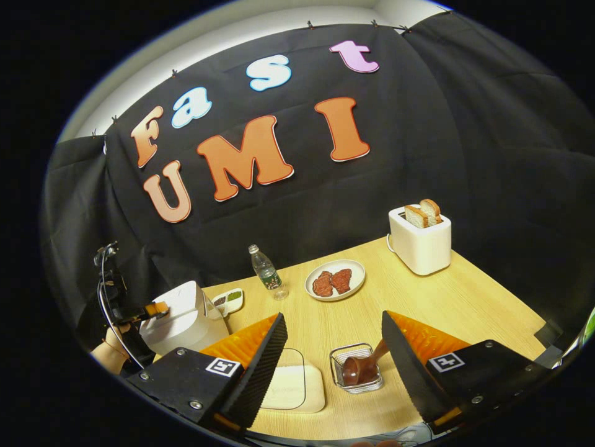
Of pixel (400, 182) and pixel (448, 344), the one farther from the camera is pixel (400, 182).
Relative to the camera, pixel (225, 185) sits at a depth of 75 cm.
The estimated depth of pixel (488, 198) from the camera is 52 cm.
